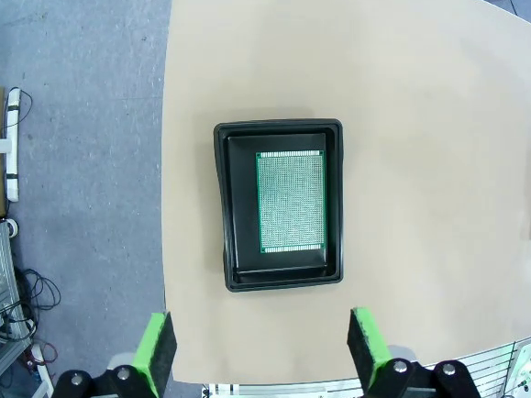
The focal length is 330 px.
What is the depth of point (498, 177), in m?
0.408
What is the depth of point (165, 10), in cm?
109.2
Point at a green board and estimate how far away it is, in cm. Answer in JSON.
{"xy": [291, 177], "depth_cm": 38.1}
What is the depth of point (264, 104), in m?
0.366
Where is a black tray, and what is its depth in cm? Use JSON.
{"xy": [252, 269], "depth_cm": 40.0}
